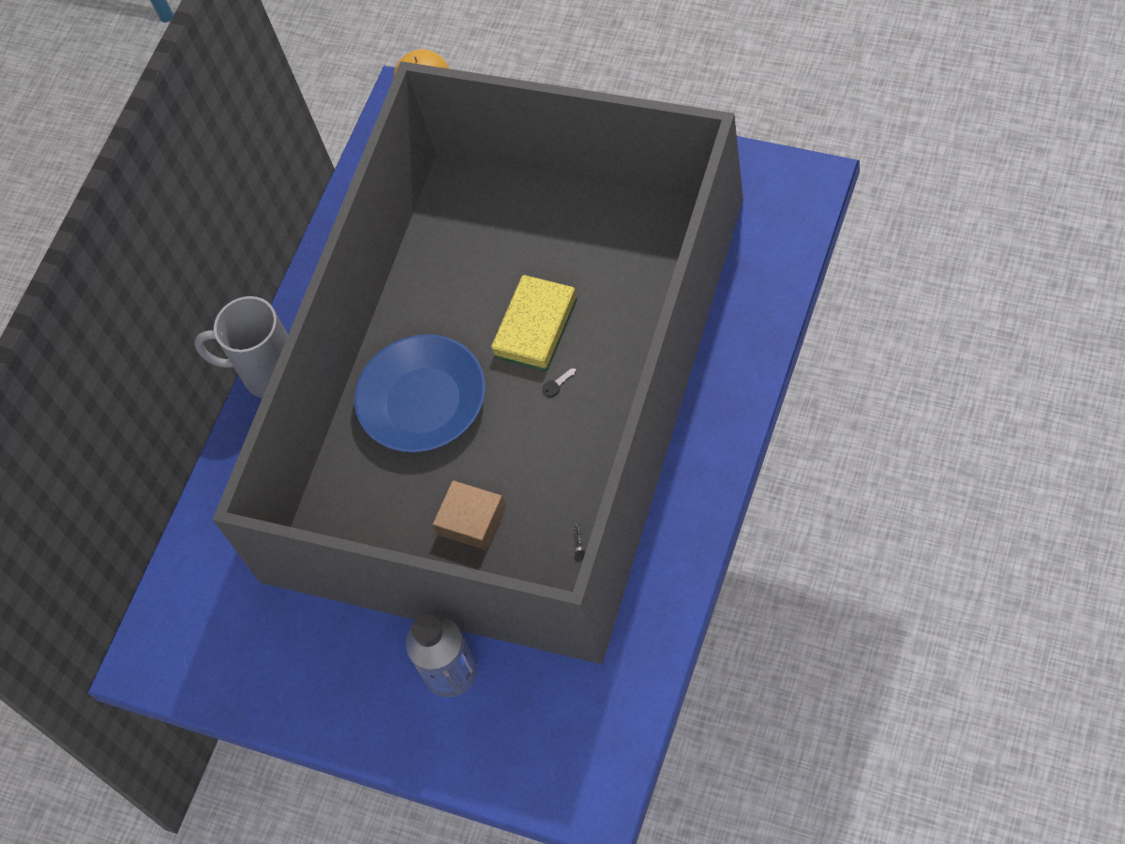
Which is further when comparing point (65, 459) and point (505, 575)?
point (65, 459)

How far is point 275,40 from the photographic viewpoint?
7.901 feet

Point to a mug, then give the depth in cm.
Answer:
(244, 334), 214.4 cm

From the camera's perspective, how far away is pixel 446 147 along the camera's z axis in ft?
7.410

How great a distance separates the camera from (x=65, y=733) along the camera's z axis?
231.7 centimetres

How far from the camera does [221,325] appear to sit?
209.4 centimetres

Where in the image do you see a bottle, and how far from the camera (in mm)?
(441, 655), 1869 mm

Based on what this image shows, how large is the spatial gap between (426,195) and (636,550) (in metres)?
0.550

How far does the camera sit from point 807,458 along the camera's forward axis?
9.299 ft

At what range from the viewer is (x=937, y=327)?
114.39 inches

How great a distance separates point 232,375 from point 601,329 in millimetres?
634

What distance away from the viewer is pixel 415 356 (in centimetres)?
213.7

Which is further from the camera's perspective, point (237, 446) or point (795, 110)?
point (795, 110)

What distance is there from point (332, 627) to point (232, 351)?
330 millimetres

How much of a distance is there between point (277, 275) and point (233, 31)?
39.7 centimetres

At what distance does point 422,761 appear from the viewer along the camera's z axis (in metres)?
1.924

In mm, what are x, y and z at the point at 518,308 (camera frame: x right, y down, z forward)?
(-50, -131, 2129)

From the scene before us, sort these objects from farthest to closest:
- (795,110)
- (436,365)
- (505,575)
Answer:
(795,110), (436,365), (505,575)

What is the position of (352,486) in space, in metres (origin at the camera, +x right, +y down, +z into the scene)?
(-0.237, 0.073, 2.083)
